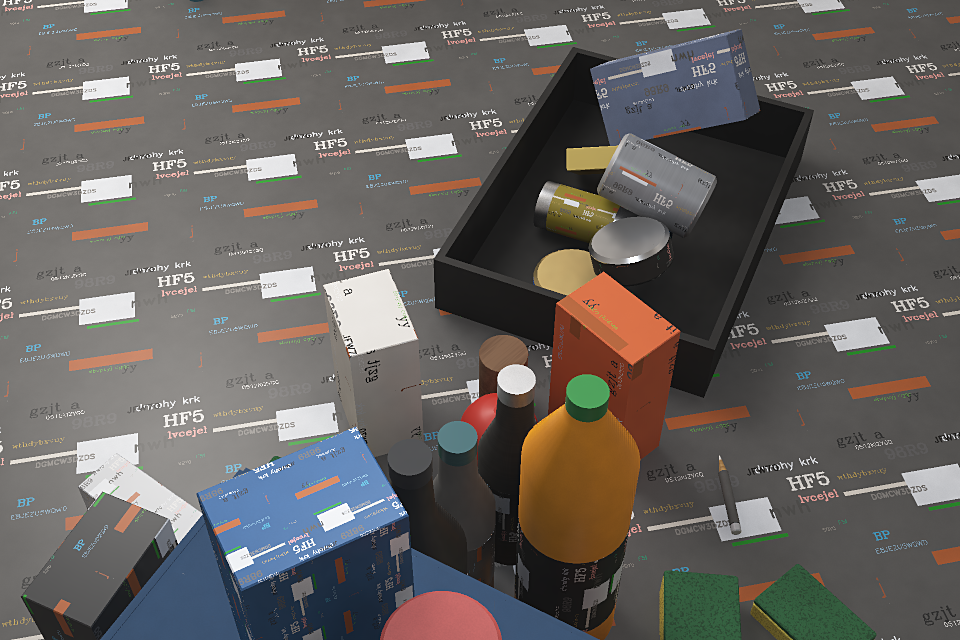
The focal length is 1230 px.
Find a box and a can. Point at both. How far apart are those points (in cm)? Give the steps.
Box: pixel (98, 569), depth ≈ 90.9 cm
Can: pixel (632, 250), depth ≈ 125.3 cm
Offset across the image ≈ 50.7 cm
Depth offset = 125.3 − 90.9 = 34.4 cm
Distance = √(offset across the image² + depth offset²) = √(50.7² + 34.4²) = 61.3 cm
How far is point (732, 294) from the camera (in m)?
1.233
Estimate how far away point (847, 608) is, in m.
1.055
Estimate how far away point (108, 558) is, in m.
0.915
